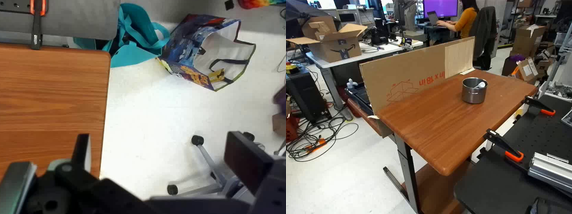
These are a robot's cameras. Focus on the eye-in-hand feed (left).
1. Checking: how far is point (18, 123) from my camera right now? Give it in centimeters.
Roughly 53.7 centimeters
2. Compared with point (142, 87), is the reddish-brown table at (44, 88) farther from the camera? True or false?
False
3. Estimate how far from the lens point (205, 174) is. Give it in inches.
Roughly 68.1 inches
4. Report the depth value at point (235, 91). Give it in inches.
Roughly 62.2 inches
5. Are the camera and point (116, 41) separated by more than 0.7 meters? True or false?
True
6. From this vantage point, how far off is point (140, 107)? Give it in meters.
Roughly 1.413 meters
